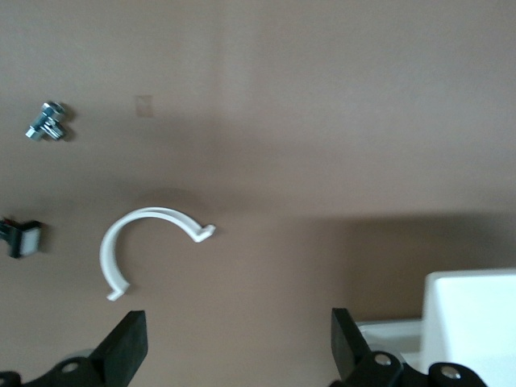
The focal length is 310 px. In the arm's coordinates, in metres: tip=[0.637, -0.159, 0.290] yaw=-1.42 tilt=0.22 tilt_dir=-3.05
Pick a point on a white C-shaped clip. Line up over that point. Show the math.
White C-shaped clip: at (110, 249)
Going straight down, the gripper lands at: (255, 178)
Error right in the picture ≈ -0.220 m
Error up in the picture ≈ -0.104 m
Picture right, in the arm's axes = (cos(yaw), sin(yaw)) = (cos(-1.42), sin(-1.42)) = (0.150, -0.989)
Picture up, in the arm's axes = (-sin(yaw), cos(yaw)) = (0.989, 0.150)
Move = error right × picture right + error up × picture up = -0.220 × (0.150, -0.989) + (-0.104) × (0.989, 0.150) = (-0.136, 0.202) m
Goal = tip + move = (0.637, -0.159) + (-0.136, 0.202) = (0.501, 0.043) m
Length of the move = √((-0.136)² + 0.202²) = 0.244 m
Lined up to begin with (within 0.02 m)? 0.244 ≥ 0.02, so no
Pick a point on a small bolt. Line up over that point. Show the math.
Small bolt: at (46, 122)
Going straight down, the gripper lands at: (255, 178)
Error right in the picture ≈ -0.276 m
Error up in the picture ≈ 0.082 m
Picture right, in the arm's axes = (cos(yaw), sin(yaw)) = (cos(-1.42), sin(-1.42)) = (0.150, -0.989)
Picture up, in the arm's axes = (-sin(yaw), cos(yaw)) = (0.989, 0.150)
Move = error right × picture right + error up × picture up = -0.276 × (0.150, -0.989) + 0.082 × (0.989, 0.150) = (0.040, 0.285) m
Goal = tip + move = (0.637, -0.159) + (0.040, 0.285) = (0.677, 0.126) m
Length of the move = √(0.040² + 0.285²) = 0.288 m
Lined up to begin with (within 0.02 m)? 0.288 ≥ 0.02, so no
